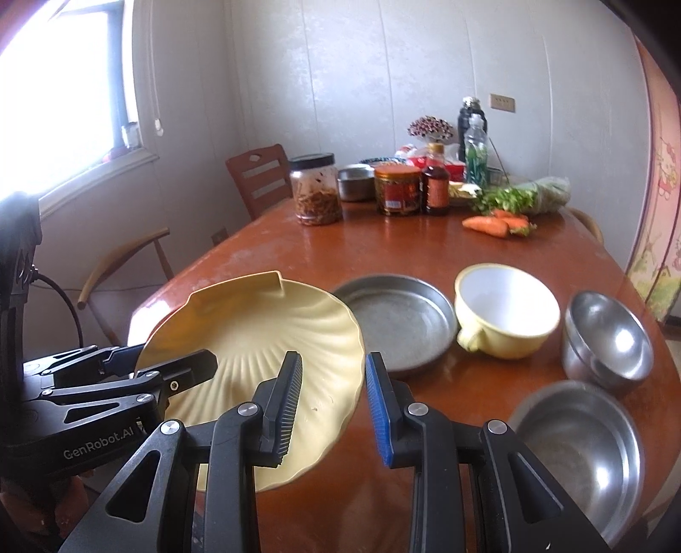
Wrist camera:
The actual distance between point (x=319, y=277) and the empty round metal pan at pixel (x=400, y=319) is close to 0.135m.
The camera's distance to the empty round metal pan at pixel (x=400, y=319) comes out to 0.270m.
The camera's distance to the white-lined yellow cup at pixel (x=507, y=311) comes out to 0.245m.
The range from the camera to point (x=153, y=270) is 0.911m.
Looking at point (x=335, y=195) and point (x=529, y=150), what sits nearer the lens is point (x=335, y=195).
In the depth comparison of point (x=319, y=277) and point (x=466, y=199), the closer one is point (x=319, y=277).
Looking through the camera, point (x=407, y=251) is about 0.390m away.
